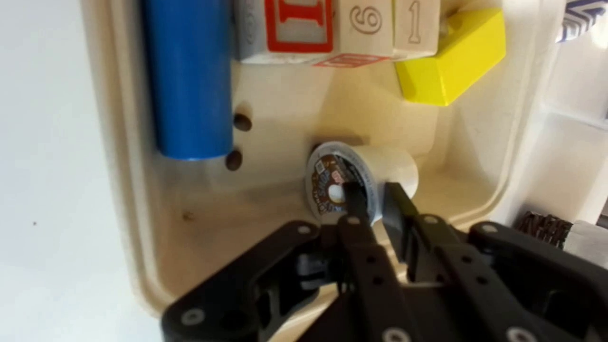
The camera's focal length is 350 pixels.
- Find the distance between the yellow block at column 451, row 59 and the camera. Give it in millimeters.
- 185 mm
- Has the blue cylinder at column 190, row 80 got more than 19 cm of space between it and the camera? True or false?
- false
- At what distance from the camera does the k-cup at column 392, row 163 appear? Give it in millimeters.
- 166 mm
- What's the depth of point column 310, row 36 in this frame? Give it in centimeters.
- 13.5 cm
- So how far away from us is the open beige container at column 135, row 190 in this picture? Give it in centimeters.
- 11.5 cm
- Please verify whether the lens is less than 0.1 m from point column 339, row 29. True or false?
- false
